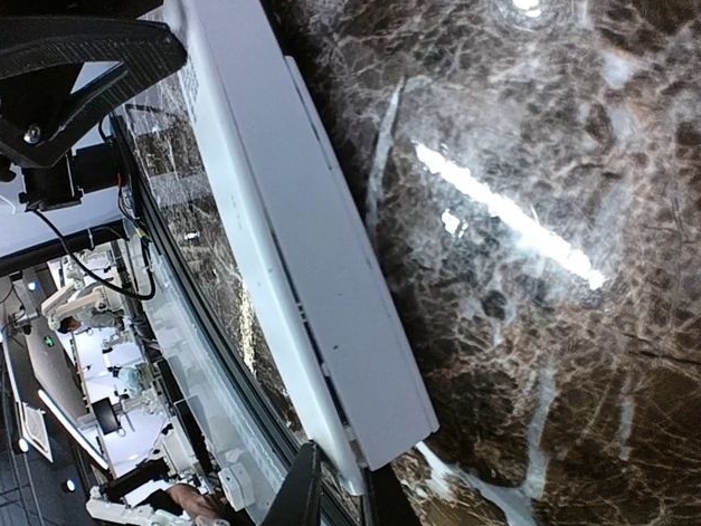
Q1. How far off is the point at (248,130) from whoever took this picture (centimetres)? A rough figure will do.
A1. about 8 centimetres

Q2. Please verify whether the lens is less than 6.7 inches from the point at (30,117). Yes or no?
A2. yes

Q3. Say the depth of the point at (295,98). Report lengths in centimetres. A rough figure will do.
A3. about 8 centimetres

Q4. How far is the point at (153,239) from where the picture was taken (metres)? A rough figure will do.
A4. about 0.39 metres

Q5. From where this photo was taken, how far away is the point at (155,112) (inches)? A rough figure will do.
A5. about 9 inches

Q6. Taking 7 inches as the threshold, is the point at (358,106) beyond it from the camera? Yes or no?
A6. no

